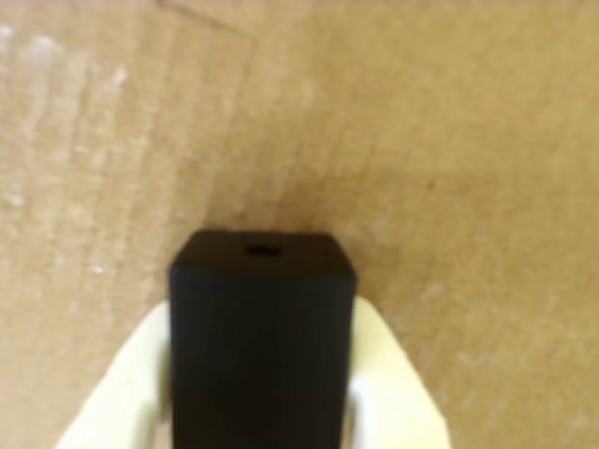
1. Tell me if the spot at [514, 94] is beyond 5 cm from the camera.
Yes
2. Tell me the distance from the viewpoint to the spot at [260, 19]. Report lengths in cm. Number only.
10.0
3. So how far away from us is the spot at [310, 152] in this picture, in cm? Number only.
10.6
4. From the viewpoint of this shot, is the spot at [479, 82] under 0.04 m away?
No
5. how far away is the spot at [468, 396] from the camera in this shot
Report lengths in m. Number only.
0.123
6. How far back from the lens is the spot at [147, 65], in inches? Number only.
4.0
